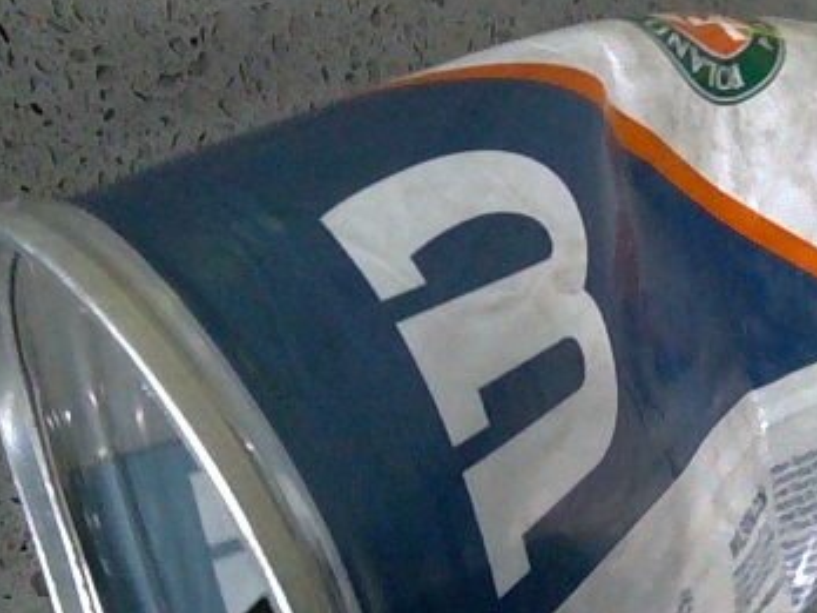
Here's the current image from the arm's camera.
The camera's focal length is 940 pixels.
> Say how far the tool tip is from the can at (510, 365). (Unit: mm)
29 mm
